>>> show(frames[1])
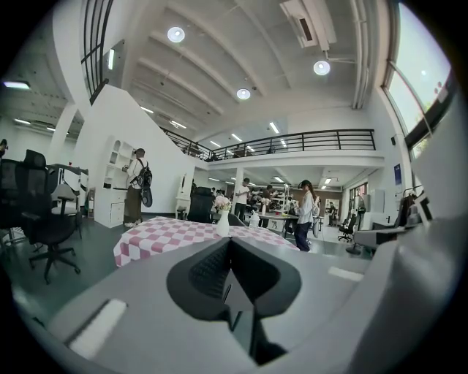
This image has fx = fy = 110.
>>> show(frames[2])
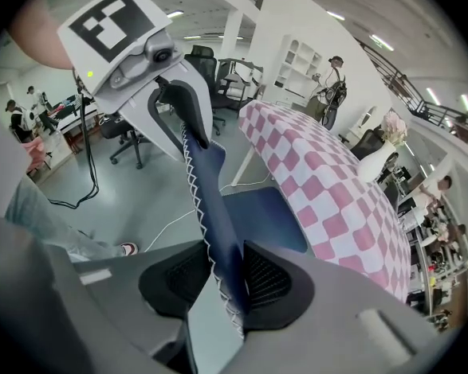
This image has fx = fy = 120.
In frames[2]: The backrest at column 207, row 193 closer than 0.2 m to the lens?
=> yes
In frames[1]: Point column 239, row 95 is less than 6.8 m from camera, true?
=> yes
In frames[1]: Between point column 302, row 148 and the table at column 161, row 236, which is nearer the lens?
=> the table at column 161, row 236
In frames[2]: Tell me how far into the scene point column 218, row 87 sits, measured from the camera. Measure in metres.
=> 1.74 m
